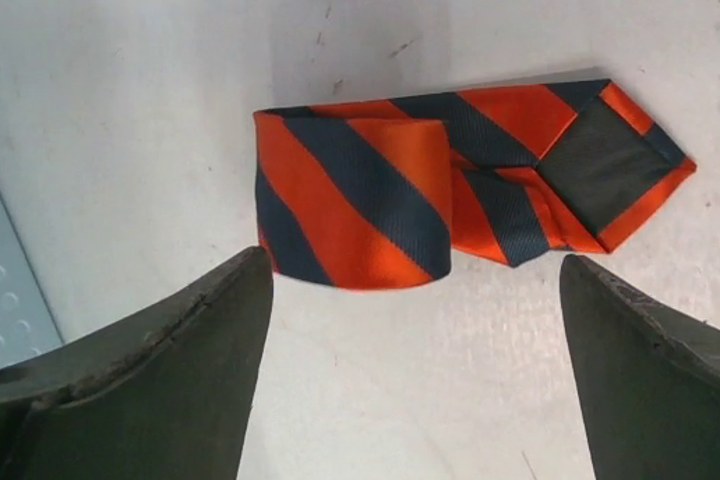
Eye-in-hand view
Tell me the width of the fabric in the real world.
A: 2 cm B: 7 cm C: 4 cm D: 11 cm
B
